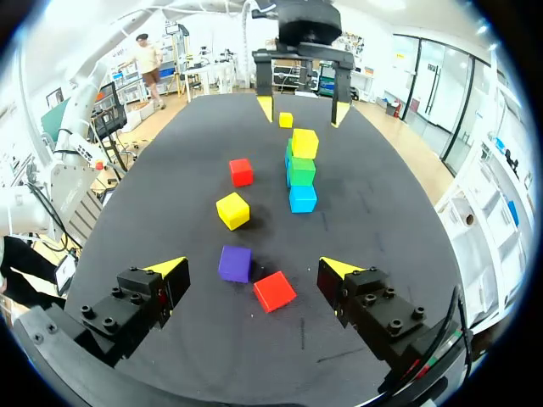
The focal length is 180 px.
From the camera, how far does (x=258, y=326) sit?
0.489 feet

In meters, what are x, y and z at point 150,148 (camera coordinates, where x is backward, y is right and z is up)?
(-0.370, -0.267, 0.119)

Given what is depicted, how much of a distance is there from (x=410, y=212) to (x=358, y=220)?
136 mm

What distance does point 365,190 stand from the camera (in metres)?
0.286

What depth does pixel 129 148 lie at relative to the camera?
1.794m

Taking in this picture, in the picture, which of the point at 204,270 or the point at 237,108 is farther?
the point at 237,108

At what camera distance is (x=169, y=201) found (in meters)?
0.260

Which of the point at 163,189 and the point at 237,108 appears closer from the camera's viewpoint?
the point at 163,189

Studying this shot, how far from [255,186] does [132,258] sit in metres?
0.218

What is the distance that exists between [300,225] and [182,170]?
229mm

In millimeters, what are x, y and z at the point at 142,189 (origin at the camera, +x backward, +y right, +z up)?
(-276, -214, 14)

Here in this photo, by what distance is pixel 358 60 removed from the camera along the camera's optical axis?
9.906ft

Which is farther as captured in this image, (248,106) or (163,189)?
(248,106)

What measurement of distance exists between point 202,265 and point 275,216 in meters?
0.117

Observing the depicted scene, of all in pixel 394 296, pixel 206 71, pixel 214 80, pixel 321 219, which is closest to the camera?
pixel 394 296

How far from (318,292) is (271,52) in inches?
11.53

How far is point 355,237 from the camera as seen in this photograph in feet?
0.727

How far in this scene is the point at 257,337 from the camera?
14.1 cm

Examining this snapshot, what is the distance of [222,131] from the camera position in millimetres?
414

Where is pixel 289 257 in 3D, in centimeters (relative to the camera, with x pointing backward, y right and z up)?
(-20.6, 3.6, -7.2)

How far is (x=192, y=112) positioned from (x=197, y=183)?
14.24 inches

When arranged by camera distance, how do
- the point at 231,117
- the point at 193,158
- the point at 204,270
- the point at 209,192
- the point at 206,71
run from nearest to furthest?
the point at 204,270 → the point at 209,192 → the point at 193,158 → the point at 231,117 → the point at 206,71

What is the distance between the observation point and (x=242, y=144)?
1.215 feet
